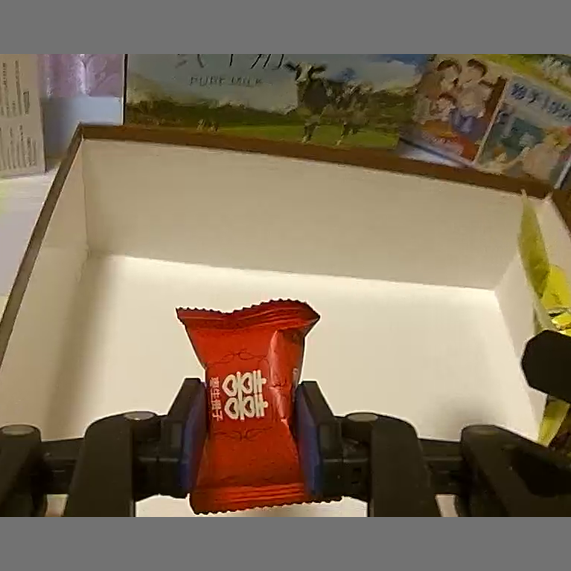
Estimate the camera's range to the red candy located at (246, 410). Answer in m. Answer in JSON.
{"estimate_m": 0.150}
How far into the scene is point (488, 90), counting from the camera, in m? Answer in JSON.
{"estimate_m": 0.528}
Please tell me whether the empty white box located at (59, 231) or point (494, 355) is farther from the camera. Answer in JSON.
{"estimate": "point (494, 355)"}
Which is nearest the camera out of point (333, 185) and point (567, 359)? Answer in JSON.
{"estimate": "point (567, 359)"}
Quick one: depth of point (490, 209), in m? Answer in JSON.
{"estimate_m": 0.393}
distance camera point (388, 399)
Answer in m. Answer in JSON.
{"estimate_m": 0.373}
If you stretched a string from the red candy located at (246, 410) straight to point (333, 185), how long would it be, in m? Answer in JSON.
{"estimate_m": 0.248}
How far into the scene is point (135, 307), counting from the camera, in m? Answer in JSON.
{"estimate_m": 0.384}
